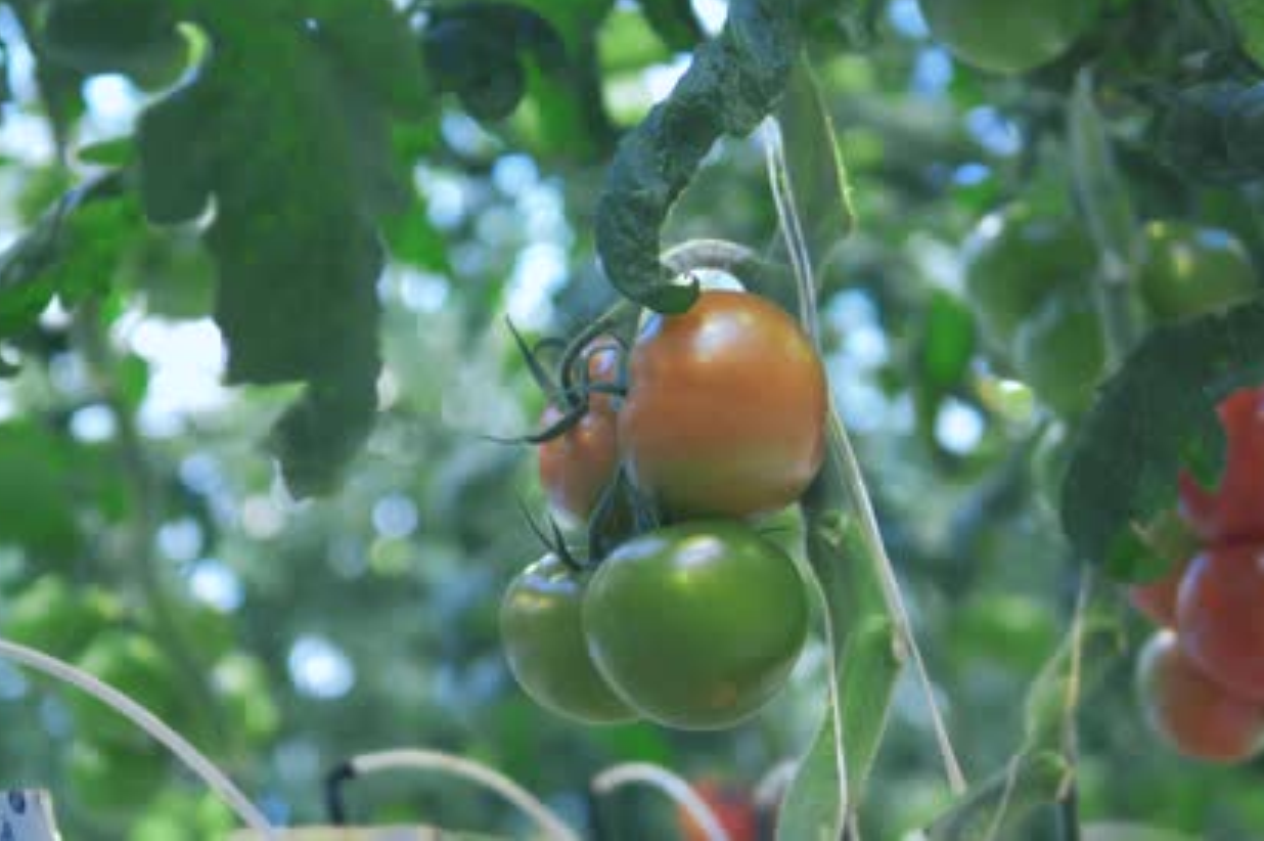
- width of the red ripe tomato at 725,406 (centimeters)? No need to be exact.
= 7
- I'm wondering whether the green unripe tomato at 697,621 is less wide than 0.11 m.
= yes
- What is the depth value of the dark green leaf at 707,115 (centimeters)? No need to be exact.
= 99
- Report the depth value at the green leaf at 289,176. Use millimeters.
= 1132
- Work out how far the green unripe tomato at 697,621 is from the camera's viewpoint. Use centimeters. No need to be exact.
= 99
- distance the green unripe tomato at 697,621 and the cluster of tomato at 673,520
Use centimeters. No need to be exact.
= 6
